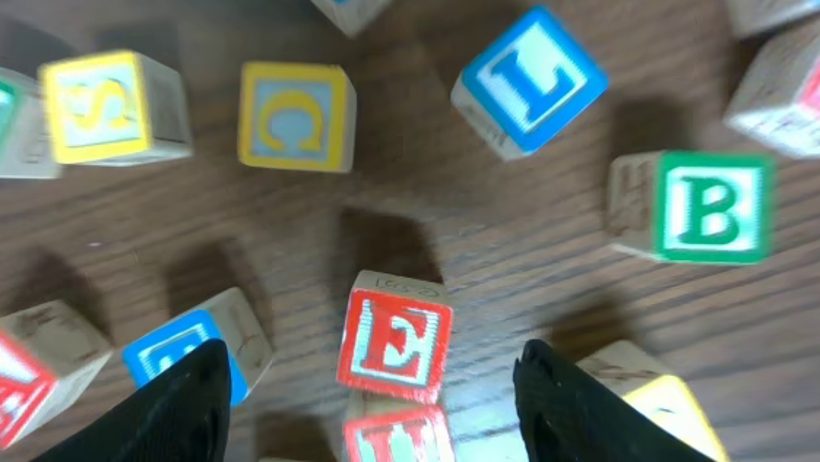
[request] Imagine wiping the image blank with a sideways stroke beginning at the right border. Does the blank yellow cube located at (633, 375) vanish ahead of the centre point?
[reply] yes
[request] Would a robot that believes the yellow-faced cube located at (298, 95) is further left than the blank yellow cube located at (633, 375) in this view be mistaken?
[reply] no
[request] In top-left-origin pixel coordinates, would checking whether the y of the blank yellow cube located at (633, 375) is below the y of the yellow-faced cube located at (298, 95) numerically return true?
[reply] no
